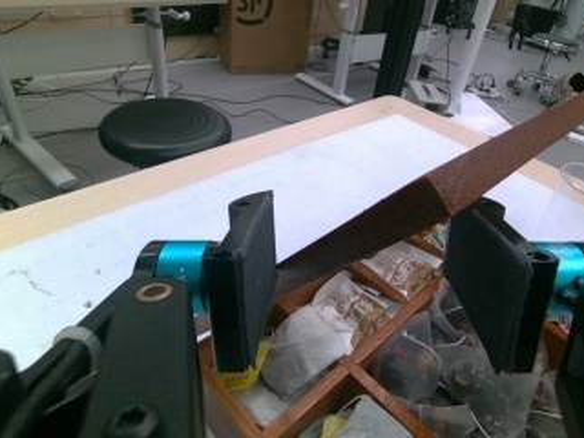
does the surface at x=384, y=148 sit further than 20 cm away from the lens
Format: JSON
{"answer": true}

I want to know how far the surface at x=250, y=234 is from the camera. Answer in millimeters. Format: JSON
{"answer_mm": 89}

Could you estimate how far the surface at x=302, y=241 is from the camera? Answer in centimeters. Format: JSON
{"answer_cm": 37.4}

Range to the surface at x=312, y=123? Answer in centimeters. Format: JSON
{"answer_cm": 61.1}

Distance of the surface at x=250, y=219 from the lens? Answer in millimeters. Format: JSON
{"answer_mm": 95}

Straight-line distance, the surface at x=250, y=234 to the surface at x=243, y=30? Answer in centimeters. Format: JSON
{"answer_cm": 250.0}

